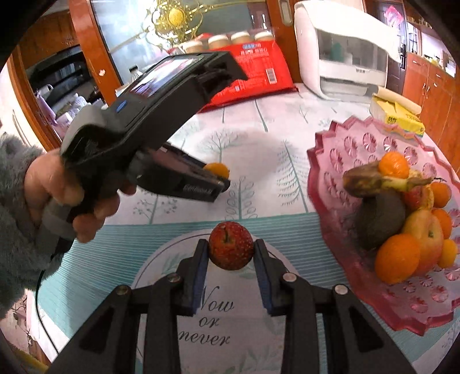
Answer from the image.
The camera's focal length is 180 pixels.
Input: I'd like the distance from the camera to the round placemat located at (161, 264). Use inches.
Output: 7.4 inches.
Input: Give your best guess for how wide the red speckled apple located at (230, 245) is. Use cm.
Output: 2.9 centimeters.
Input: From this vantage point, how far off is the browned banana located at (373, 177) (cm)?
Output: 10.1 centimeters.
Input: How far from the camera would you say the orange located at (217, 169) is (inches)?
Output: 8.4 inches.
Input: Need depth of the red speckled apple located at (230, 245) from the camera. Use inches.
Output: 4.1 inches.
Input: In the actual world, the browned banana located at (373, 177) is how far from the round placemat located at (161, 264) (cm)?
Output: 23.1 centimeters.
